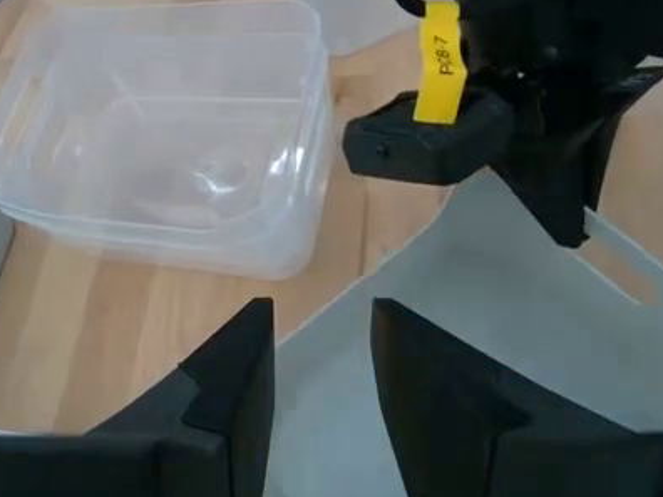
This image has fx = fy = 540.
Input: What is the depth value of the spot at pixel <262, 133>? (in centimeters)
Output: 39.1 centimeters.
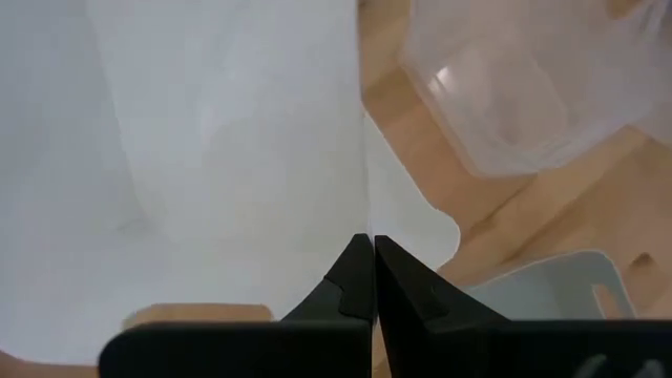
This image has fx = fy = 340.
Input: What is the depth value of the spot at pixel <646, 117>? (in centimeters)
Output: 40.0 centimeters.
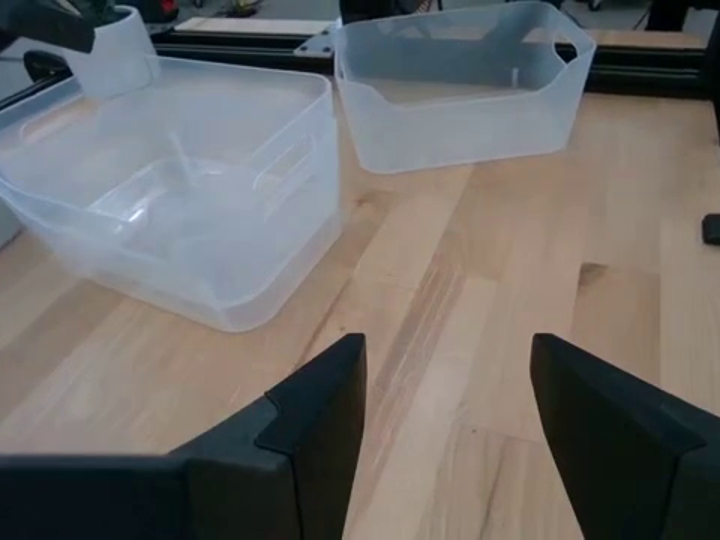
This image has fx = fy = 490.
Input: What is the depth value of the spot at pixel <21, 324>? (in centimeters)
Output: 33.3 centimeters.
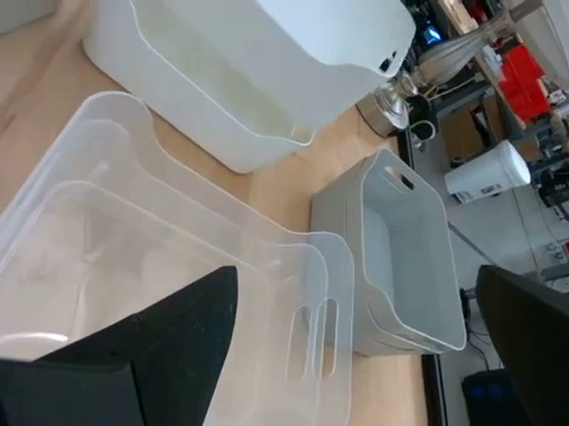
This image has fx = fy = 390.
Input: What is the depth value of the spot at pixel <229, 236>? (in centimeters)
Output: 29.5 centimeters.
